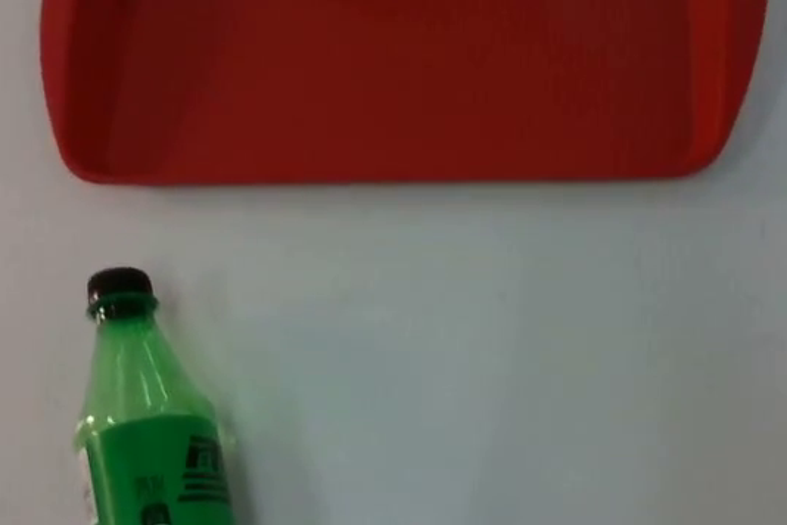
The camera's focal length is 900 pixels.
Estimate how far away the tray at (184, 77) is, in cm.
47.0
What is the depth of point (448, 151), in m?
0.468
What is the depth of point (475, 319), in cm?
43.9
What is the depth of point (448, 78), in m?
0.482
